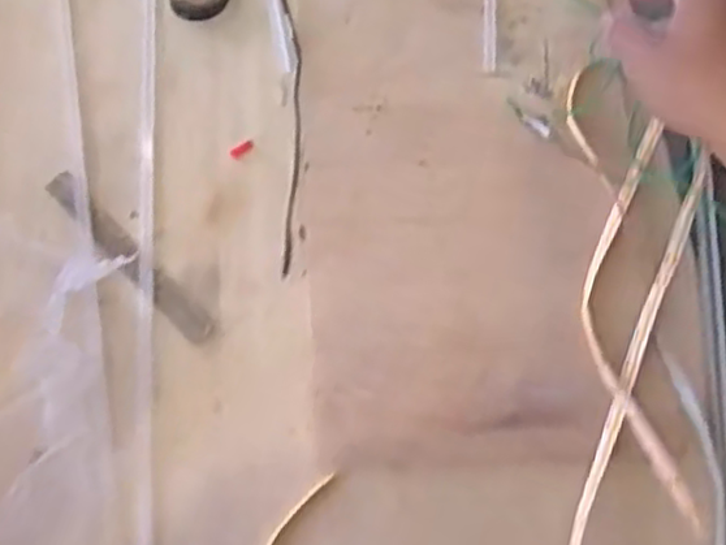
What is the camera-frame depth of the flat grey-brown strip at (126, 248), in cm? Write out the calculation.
Edge pixels: (52, 179), (210, 338)
True size parallel to the image plane: about 16.6 cm
Size in the image = sqrt((210 - 52)^2 + (338 - 179)^2) = 224 px
Focal length: about 830 px
Distance from the camera = focal length * true size / size in the image = 830 * 16.6 / 224 = 61.5 cm
